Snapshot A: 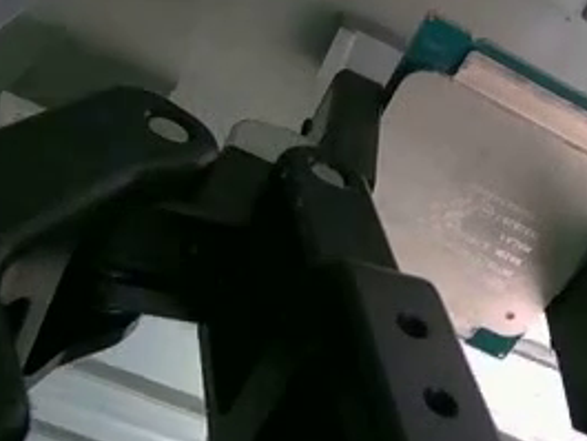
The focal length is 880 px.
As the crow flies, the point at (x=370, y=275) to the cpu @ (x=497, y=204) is 5.7 cm.
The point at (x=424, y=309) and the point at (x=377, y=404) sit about 1.7 cm from each other.
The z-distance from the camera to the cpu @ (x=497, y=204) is 13.9 cm.
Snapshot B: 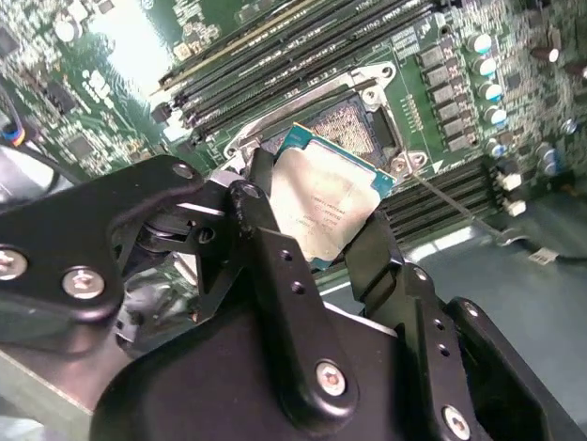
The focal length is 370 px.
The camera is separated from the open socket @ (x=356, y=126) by 20.4 cm.
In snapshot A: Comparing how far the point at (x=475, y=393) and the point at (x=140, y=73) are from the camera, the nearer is the point at (x=475, y=393).
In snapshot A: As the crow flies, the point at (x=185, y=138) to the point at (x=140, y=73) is 15.2 cm.
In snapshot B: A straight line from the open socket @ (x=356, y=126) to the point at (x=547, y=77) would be 10.4 cm long.
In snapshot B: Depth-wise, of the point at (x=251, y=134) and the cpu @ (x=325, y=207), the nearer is the cpu @ (x=325, y=207).
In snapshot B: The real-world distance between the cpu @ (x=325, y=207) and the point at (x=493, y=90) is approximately 12.0 cm.
